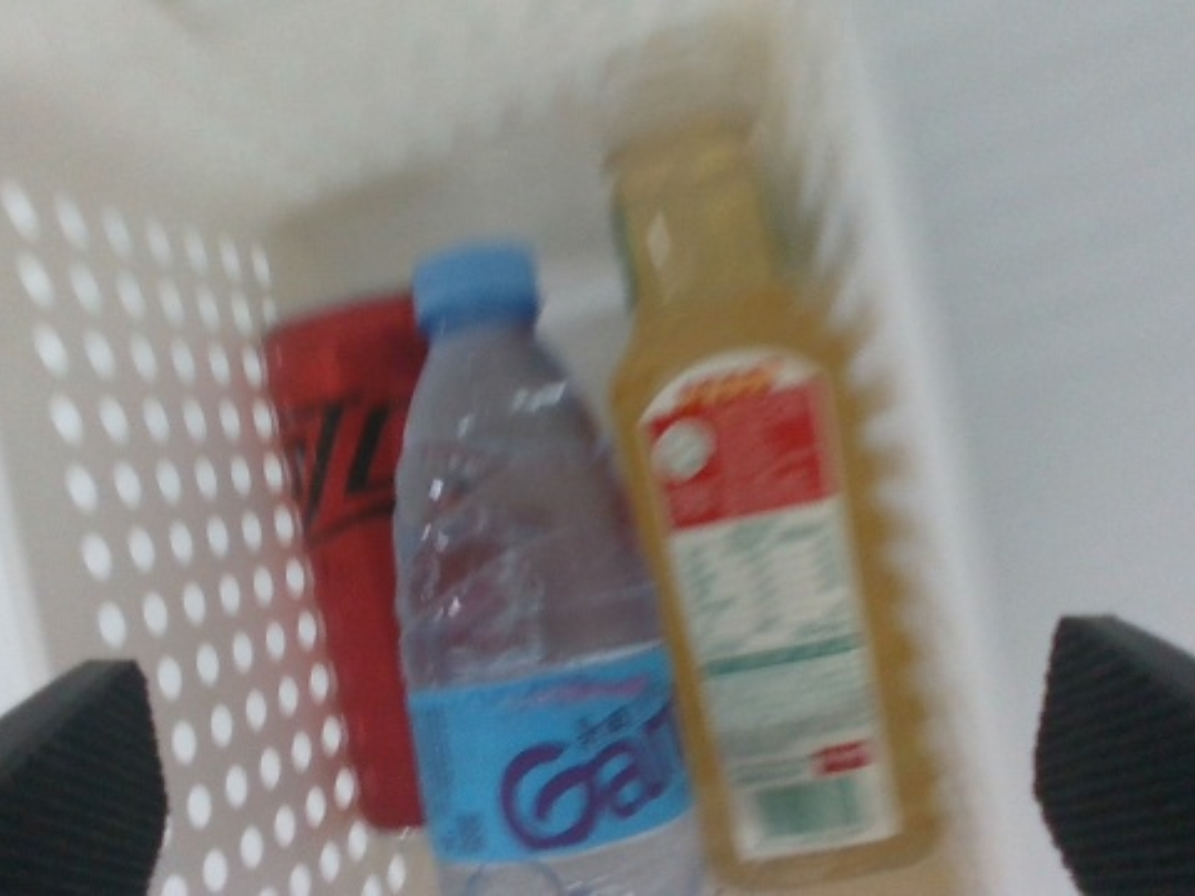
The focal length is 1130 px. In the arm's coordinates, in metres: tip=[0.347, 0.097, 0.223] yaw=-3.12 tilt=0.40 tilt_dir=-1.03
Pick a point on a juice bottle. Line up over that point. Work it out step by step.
Juice bottle: pixel (760, 586)
Going straight down, the gripper lands at: (698, 566)
Offset right in the image ~ 0.014 m
Offset up in the image ~ -0.004 m
Image right, in the arm's axes = (cos(yaw), sin(yaw)) = (cos(-3.12), sin(-3.12)) = (-1.000, -0.022)
Image up, in the arm's axes = (-sin(yaw), cos(yaw)) = (0.022, -1.000)
Move = offset right * image right + offset up * image up = 0.014 * (-1.000, -0.022) + (-0.004) * (0.022, -1.000) = (-0.014, 0.004) m
Goal = tip + move = (0.347, 0.097) + (-0.014, 0.004) = (0.333, 0.101) m
Distance to move = sqrt((-0.014)**2 + 0.004**2) = 0.015 m
Lined up to begin with (within 0.02 m)? 0.015 < 0.02, so yes
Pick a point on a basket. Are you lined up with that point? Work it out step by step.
Basket: pixel (51, 324)
Going straight down, the gripper lands at: (698, 566)
Offset right in the image ~ -0.138 m
Offset up in the image ~ 0.060 m
Image right, in the arm's axes = (cos(yaw), sin(yaw)) = (cos(-3.12), sin(-3.12)) = (-1.000, -0.022)
Image up, in the arm's axes = (-sin(yaw), cos(yaw)) = (0.022, -1.000)
Move = offset right * image right + offset up * image up = -0.138 * (-1.000, -0.022) + 0.060 * (0.022, -1.000) = (0.139, -0.057) m
Goal = tip + move = (0.347, 0.097) + (0.139, -0.057) = (0.486, 0.040) m
Distance to move = sqrt(0.139**2 + (-0.057)**2) = 0.150 m
Lined up (within 0.02 m)? 0.150 >= 0.02, so no
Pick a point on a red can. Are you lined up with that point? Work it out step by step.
Red can: pixel (339, 474)
Going straight down, the gripper lands at: (698, 566)
Offset right in the image ~ -0.101 m
Offset up in the image ~ 0.022 m
Image right, in the arm's axes = (cos(yaw), sin(yaw)) = (cos(-3.12), sin(-3.12)) = (-1.000, -0.022)
Image up, in the arm's axes = (-sin(yaw), cos(yaw)) = (0.022, -1.000)
Move = offset right * image right + offset up * image up = -0.101 * (-1.000, -0.022) + 0.022 * (0.022, -1.000) = (0.101, -0.020) m
Goal = tip + move = (0.347, 0.097) + (0.101, -0.020) = (0.448, 0.077) m
Distance to move = sqrt(0.101**2 + (-0.020)**2) = 0.103 m
Lined up (within 0.02 m)? 0.103 >= 0.02, so no
